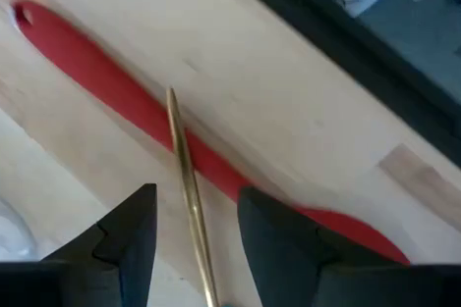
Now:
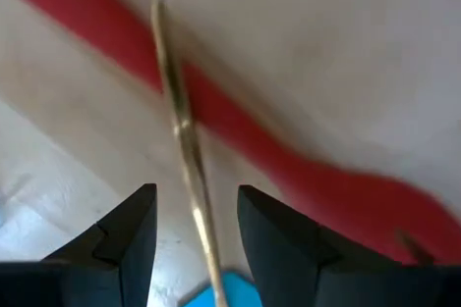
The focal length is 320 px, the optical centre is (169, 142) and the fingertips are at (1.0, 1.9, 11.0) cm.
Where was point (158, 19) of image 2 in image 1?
[171, 100]
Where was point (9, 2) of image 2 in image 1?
[75, 92]
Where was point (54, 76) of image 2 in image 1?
[98, 143]
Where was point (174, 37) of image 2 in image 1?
[181, 114]
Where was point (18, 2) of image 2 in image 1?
[81, 92]
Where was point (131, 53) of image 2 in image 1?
[153, 125]
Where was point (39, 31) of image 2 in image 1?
[92, 112]
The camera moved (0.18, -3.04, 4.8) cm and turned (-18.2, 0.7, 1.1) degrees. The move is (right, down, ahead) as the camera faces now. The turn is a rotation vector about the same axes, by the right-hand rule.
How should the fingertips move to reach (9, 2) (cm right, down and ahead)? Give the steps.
In image 1: (75, 92)
Lens distortion: small
Without the rotation = (75, 92) rotated by (18.2, -0.7, -1.1) degrees = (58, -20)
Disparity in x = 58 − 9 = 49 px
Pixels from centre = 58 − 169 = -111 px
Depth = (focal length × move right − pixels from centre × move ahead) / disparity = (320 × 0.18 − (-111) × 4.8) / 49 = (57.6 − (-532.8)) / 49 = 590.4 / 49 = 12.0 cm
Right of the camera = (x − centre x) × depth / focal length = (9 − 169) × 12.0 / 320 = -6.0 cm
Down from the camera = (y − centre y) × depth / focal length = (2 − 142) × 12.0 / 320 = -5.2 cm
Offset = (right, down, depth) − fingertips = (-6.0, -5.2, 12.0) − (1.0, 1.9, 11.0) = (-7.0, -7.1, 1.0) cm
Between the fingers? no
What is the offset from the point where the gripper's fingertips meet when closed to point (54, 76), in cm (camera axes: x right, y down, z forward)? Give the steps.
In image 1: (98, 143)
Lens distortion: small
Without the rotation = (98, 143) rotated by (18.2, -0.7, -1.1) degrees = (89, 39)
Disparity in y = 39 − 76 = -37 px
Pixels from centre = 39 − 142 = -103 px
Depth = (focal length × move down − pixels from centre × move ahead) / disparity = (320 × (-3.04) − (-103) × 4.8) / (-37) = (-972.8 − (-494.4)) / (-37) = -478.4 / (-37) = 12.9 cm
Right of the camera = (x − centre x) × depth / focal length = (54 − 169) × 12.9 / 320 = -4.6 cm
Down from the camera = (y − centre y) × depth / focal length = (76 − 142) × 12.9 / 320 = -2.7 cm
Offset = (right, down, depth) − fingertips = (-4.6, -2.7, 12.9) − (1.0, 1.9, 11.0) = (-5.6, -4.6, 1.9) cm
Between the fingers? no
